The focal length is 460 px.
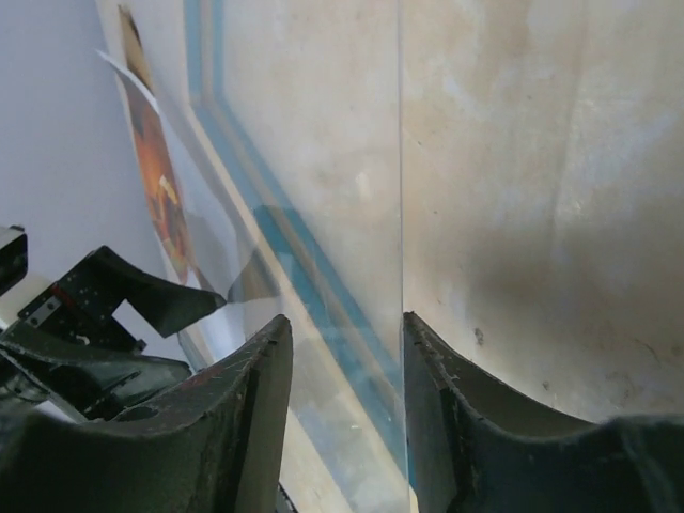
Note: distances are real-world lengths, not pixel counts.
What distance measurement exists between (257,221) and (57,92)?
610mm

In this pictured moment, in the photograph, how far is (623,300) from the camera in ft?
0.326

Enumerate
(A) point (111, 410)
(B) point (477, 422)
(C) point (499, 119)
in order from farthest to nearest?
1. (A) point (111, 410)
2. (C) point (499, 119)
3. (B) point (477, 422)

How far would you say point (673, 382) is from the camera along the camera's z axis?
94 mm

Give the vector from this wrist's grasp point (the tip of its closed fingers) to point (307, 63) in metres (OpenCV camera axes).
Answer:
(-0.016, -0.101, 0.043)

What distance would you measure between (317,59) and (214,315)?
38.4cm

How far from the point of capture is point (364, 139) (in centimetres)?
17.1

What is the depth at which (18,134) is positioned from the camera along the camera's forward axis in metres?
0.705

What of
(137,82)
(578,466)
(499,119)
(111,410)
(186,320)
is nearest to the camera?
(578,466)

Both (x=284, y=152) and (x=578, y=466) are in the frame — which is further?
(x=284, y=152)

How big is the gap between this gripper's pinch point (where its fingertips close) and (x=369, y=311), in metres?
0.056

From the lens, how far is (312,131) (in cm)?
20.5

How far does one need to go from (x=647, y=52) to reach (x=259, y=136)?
0.681 feet

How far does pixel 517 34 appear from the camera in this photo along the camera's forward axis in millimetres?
105

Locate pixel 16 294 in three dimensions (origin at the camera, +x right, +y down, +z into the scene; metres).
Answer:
(-0.247, 0.029, 0.355)

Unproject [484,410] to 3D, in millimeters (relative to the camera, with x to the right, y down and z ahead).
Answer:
(23, 25, 74)

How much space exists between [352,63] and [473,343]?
0.106m

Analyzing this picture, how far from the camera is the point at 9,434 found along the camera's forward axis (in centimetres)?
3.3

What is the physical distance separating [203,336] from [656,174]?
0.589 meters

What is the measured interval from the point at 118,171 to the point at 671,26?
0.834 metres

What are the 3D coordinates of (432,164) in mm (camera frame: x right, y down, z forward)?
(28, -29, 142)

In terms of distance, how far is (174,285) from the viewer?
1.366ft

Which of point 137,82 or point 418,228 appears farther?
point 137,82

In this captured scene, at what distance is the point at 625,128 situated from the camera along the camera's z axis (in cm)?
9.0

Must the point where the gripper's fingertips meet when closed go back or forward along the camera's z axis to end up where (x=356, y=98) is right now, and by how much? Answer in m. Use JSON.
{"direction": "forward", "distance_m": 0.020}

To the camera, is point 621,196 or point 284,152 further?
point 284,152

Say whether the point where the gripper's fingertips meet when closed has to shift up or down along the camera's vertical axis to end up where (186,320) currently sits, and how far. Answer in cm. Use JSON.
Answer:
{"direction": "down", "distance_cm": 3.7}
